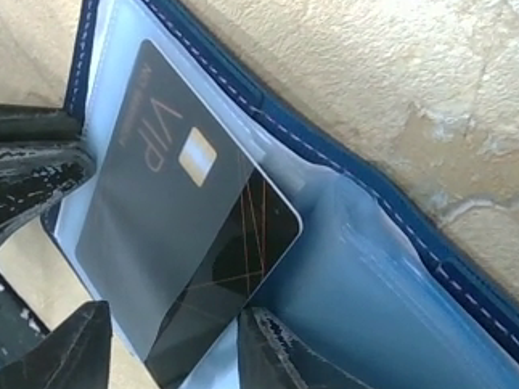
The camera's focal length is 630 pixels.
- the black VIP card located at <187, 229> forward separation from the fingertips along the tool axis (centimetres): 1.2
